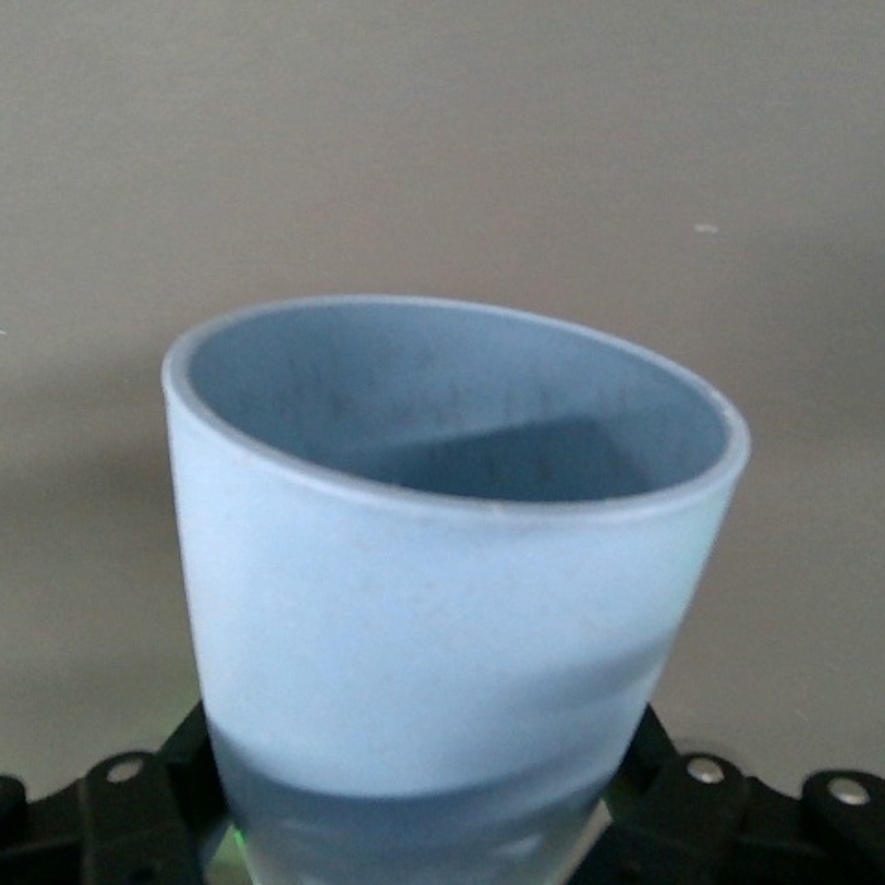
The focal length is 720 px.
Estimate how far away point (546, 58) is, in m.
0.321
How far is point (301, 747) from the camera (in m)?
0.092
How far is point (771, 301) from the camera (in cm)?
35.8
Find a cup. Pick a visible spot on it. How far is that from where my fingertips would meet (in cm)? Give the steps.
Where the fingertips would meet: at (413, 704), depth: about 16.4 cm
Cup: at (452, 506), depth: about 7.2 cm
Forward = object depth - fingertip depth = 7.2 - 16.4 = -9.2 cm
Right of the fingertips: about 1.0 cm
Down from the fingertips: about -5.4 cm
Distance = sqrt(forward^2 + right^2 + down^2) = sqrt((-9.2)^2 + 1.0^2 + (-5.4)^2) = 10.7 cm
